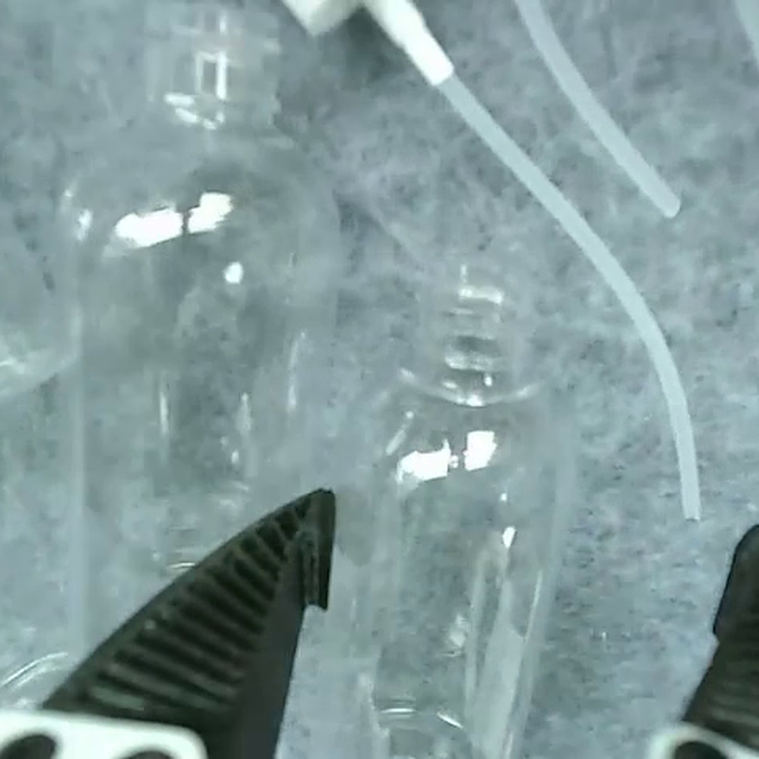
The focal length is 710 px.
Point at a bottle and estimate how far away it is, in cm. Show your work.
Position in the image: (204, 225)
Edge pixels: (84, 319), (334, 301)
Span in the image = sqrt((334 - 84)^2 + (319 - 301)^2) = 251 px
Physical span: about 4.8 cm
Distance from the camera = focal length * physical span / span in the image = 710 * 4.8 / 251 = 13.6 cm
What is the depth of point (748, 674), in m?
0.084
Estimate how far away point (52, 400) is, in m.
0.142
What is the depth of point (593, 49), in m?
0.115
